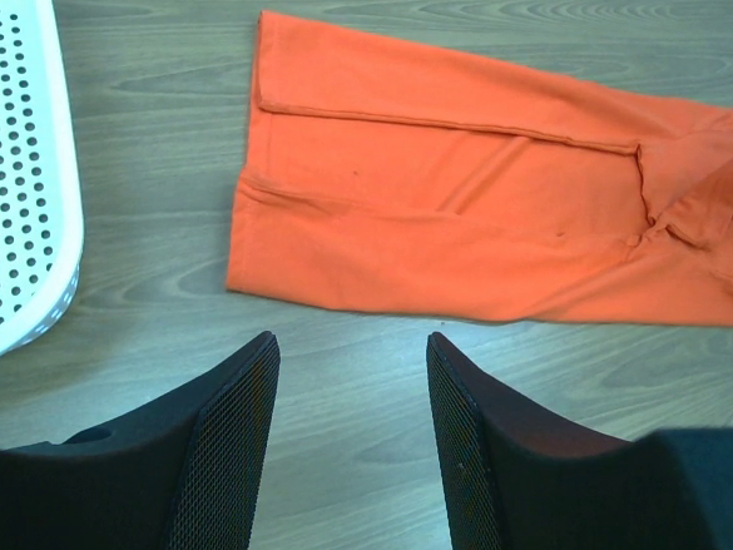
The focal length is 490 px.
closer one? pixel (x=672, y=227) / pixel (x=238, y=516)
pixel (x=238, y=516)
Check the photo: how much farther is pixel (x=563, y=83) than pixel (x=303, y=186)? No need to be exact.
9 centimeters
Compared with pixel (x=88, y=459), is pixel (x=287, y=301) farther from the camera?
yes
If you stretched a string from pixel (x=303, y=186) straight to pixel (x=533, y=40), how long would it be? No need to be exact.
31 centimeters
